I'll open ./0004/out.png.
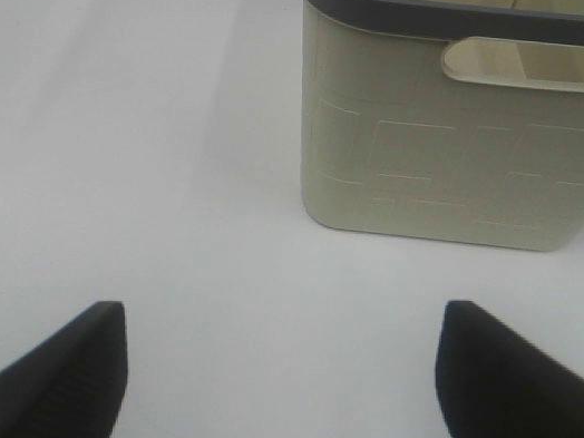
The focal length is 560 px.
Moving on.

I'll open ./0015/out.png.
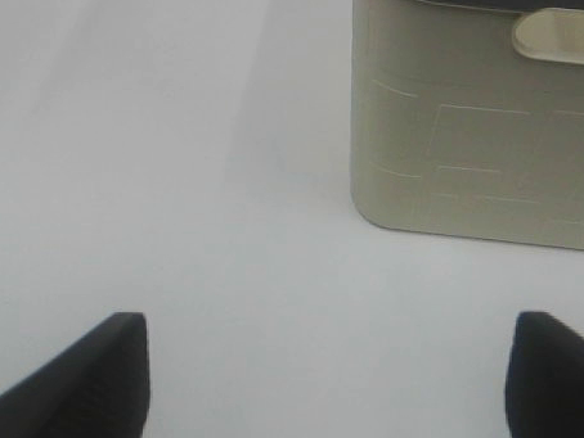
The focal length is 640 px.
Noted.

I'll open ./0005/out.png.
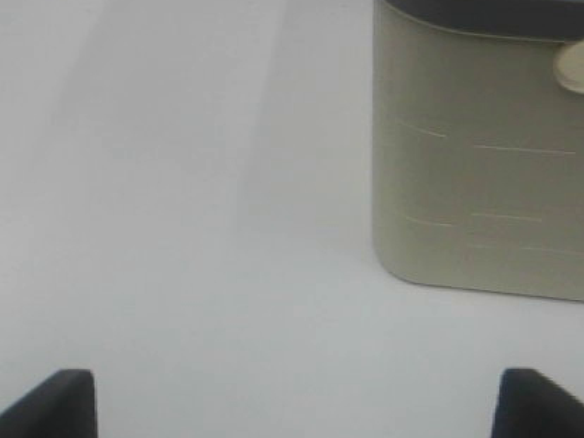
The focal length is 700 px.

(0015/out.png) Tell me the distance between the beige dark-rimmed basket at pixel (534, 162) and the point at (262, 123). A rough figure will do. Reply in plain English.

It's about 207 mm.

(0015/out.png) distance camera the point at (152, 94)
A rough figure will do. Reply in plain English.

Roughly 493 mm.

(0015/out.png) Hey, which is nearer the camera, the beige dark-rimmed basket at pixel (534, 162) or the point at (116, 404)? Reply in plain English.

Looks like the point at (116, 404).

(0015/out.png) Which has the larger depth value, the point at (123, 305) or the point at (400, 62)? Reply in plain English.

It would be the point at (123, 305).

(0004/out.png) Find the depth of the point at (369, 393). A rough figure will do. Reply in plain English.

Approximately 353 mm.

